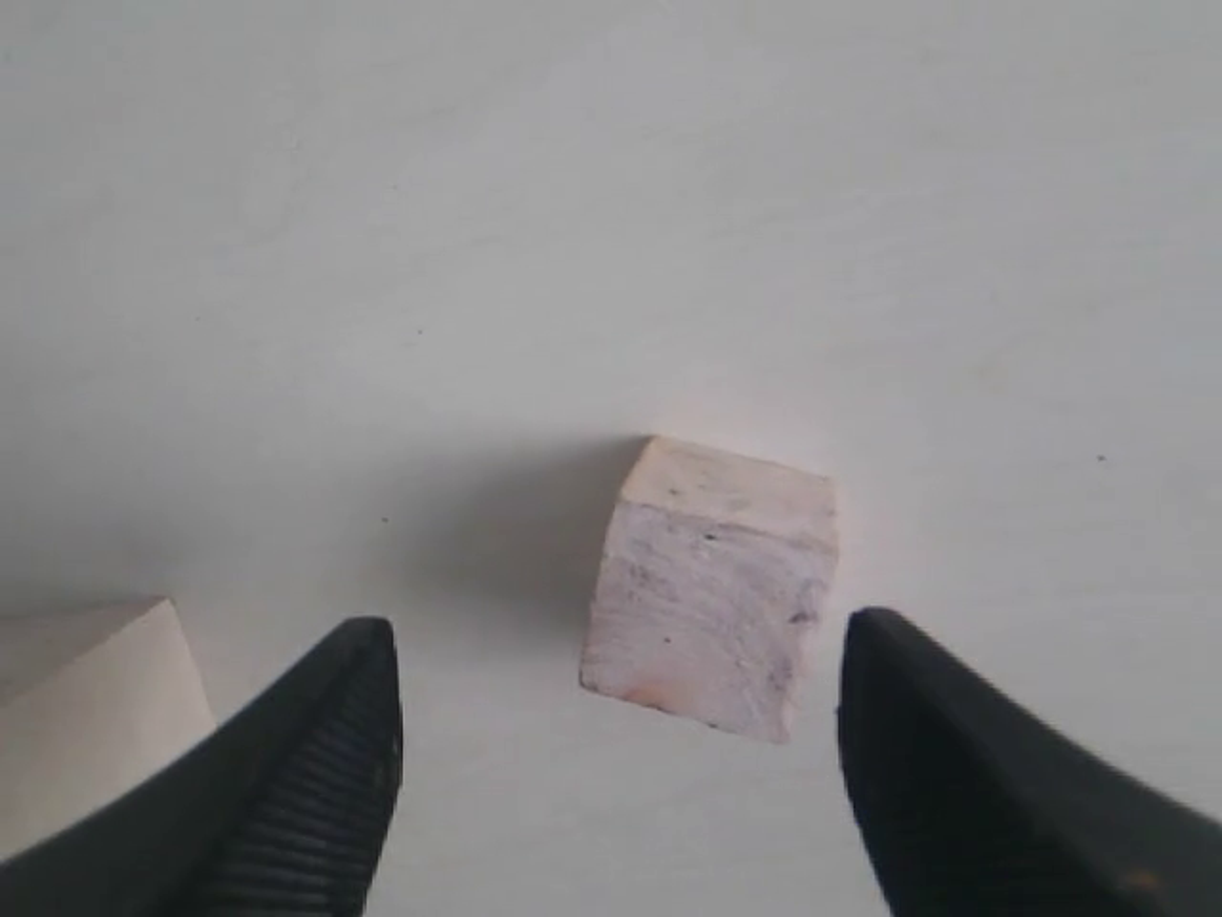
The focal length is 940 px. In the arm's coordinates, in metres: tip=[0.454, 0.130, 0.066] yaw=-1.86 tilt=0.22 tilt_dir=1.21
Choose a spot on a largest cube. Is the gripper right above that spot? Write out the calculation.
Largest cube: at (718, 554)
Going straight down, the gripper lands at: (668, 543)
Gap right in the image ≈ 0.009 m
Gap up in the image ≈ -0.002 m
Image right, in the arm's axes = (cos(yaw), sin(yaw)) = (cos(-1.86), sin(-1.86)) = (-0.285, -0.958)
Image up, in the arm's axes = (-sin(yaw), cos(yaw)) = (0.958, -0.285)
Move = gap right × image right + gap up × image up = 0.009 × (-0.285, -0.958) + (-0.002) × (0.958, -0.285) = (-0.004, -0.008) m
Goal = tip + move = (0.454, 0.130) + (-0.004, -0.008) = (0.450, 0.122) m
Length of the move = √((-0.004)² + (-0.008)²) = 0.009 m
Lined up (within 0.02 m)? 0.009 < 0.02, so yes
